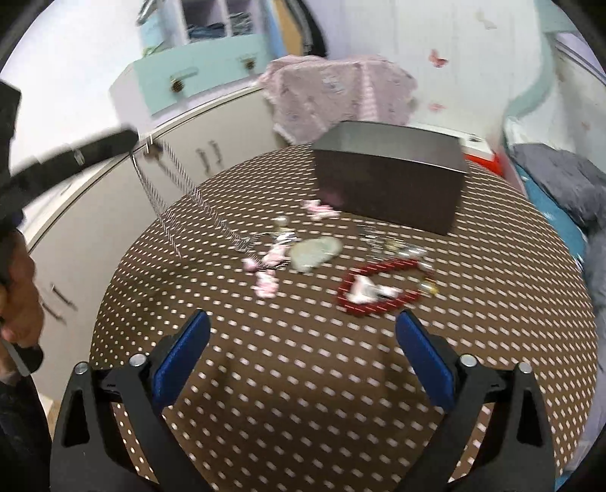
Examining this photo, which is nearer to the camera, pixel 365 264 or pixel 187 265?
pixel 365 264

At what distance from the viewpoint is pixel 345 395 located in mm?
117

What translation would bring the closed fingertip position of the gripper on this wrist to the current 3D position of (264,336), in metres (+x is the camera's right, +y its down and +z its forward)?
(-0.027, 0.025, 0.024)

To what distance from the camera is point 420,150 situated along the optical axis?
0.172m

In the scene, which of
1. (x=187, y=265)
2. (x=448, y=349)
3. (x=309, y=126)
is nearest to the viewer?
(x=448, y=349)

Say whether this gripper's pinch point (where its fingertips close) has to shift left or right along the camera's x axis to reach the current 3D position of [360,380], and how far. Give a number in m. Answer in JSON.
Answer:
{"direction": "right", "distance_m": 0.034}

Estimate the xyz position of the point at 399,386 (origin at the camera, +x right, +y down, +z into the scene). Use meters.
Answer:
(0.058, 0.084, 0.114)

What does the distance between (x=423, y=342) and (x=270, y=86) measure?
113.6 cm

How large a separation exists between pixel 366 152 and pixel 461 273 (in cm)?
12.8

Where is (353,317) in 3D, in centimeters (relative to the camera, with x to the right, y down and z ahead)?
(3.5, 4.8, 15.4)

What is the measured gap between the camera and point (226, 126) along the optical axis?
80.3cm

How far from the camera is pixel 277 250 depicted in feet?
0.672

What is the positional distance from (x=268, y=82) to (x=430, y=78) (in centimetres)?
103.4

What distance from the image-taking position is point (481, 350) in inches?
4.46

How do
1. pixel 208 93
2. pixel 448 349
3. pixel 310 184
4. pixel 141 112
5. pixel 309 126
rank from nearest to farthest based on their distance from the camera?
pixel 448 349 → pixel 310 184 → pixel 141 112 → pixel 208 93 → pixel 309 126

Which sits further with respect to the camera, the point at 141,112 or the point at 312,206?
the point at 141,112

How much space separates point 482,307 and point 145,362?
206 mm

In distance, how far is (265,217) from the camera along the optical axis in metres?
0.247

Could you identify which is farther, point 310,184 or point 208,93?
point 208,93

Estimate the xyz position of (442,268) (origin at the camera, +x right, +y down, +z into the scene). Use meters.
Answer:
(0.114, 0.018, 0.167)

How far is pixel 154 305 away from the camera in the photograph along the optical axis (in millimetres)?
183

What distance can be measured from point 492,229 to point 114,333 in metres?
0.397

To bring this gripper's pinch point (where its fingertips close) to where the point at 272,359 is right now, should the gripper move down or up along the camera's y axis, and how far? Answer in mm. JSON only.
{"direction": "down", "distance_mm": 37}

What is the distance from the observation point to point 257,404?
119mm

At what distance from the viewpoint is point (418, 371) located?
0.080m

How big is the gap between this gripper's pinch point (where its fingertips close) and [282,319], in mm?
38
